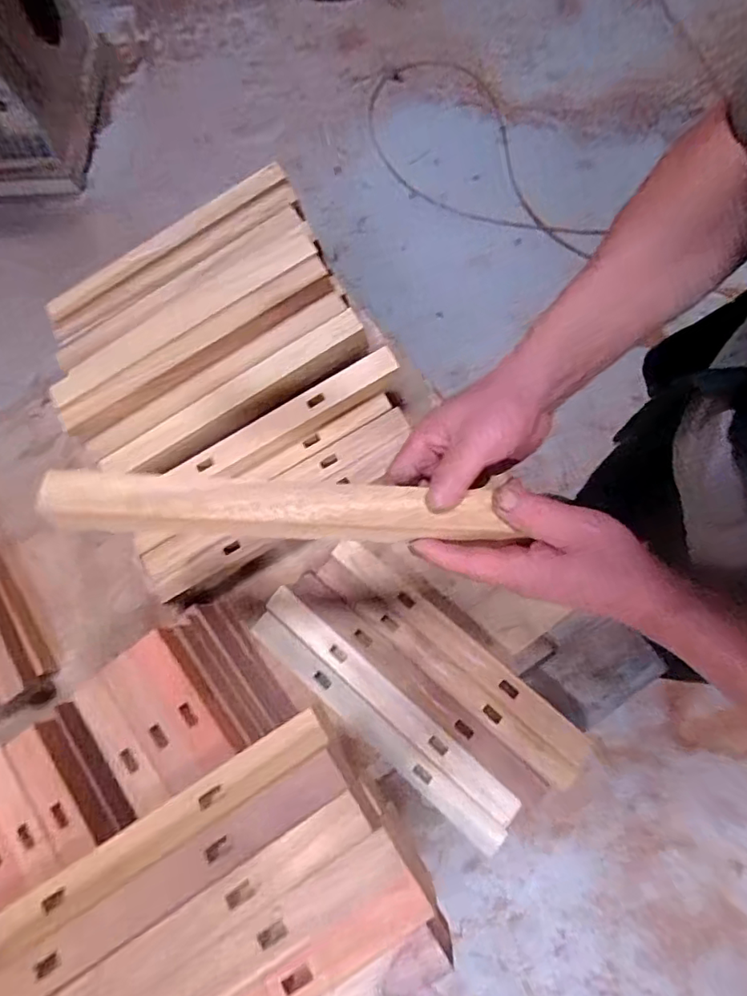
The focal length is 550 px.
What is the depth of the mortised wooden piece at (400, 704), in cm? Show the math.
Edge pixels: (276, 594), (515, 814)
Real span ≈ 33.9 cm
Apparent span = √((515 − 276)² + (814 − 594)²) = 325 px
Depth = focal length × real span ÷ apparent span = 550 × 33.9 ÷ 325 = 57.4 cm
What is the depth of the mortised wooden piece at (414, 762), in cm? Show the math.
Edge pixels: (268, 610), (507, 833)
Real span ≈ 34.2 cm
Apparent span = √((507 − 268)² + (833 − 610)²) = 327 px
Depth = focal length × real span ÷ apparent span = 550 × 34.2 ÷ 327 = 57.5 cm
